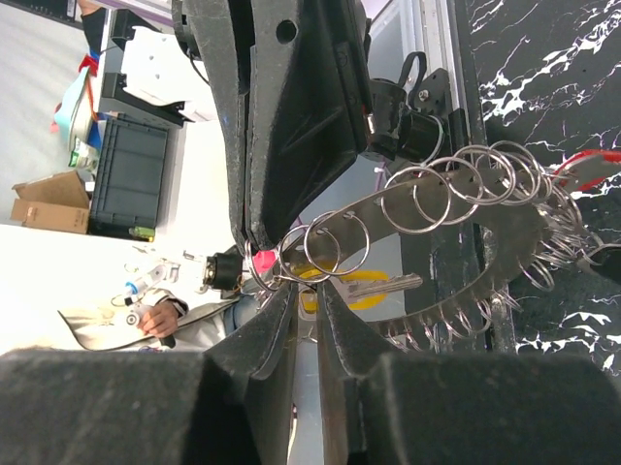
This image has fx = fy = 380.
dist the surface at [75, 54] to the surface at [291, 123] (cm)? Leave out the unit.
290.9

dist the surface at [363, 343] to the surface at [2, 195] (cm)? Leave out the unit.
265.0

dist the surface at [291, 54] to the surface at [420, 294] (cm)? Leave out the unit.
40.4

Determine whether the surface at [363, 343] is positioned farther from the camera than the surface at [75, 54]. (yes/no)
No

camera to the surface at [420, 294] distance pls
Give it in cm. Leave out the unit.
48.7

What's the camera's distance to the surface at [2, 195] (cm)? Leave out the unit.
208.2

